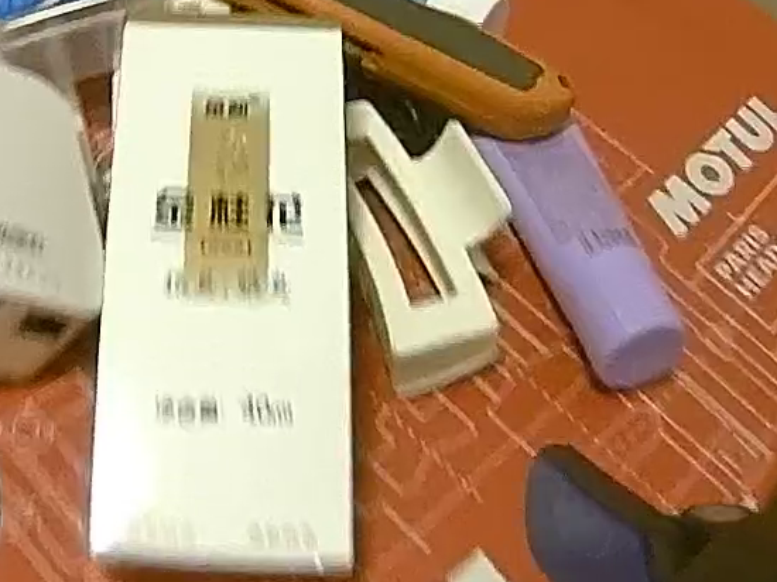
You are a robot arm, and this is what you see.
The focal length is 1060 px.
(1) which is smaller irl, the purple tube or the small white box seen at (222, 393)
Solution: The purple tube
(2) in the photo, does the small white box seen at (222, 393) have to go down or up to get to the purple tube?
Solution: Up
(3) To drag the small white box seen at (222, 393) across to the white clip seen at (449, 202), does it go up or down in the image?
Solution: Up
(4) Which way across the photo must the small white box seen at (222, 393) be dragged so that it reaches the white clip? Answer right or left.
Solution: Right
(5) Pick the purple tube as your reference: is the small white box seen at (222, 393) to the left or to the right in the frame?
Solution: Left
